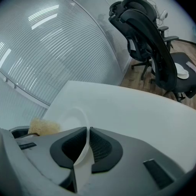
Operator: What's nearer the camera in this picture, the spot at (41,81) or the spot at (92,85)?
Robot: the spot at (92,85)
Operator: Which is the closer of the two, the spot at (54,139) or the spot at (95,68)?
Robot: the spot at (54,139)
Operator: What's the extra depth of the spot at (132,56) beyond the spot at (89,95) in cm? Roughly is fine.
Robot: 55 cm
Operator: I'd like the distance from the camera to the spot at (94,113). Report lengths in cm. Roughly is fine.
Robot: 13 cm
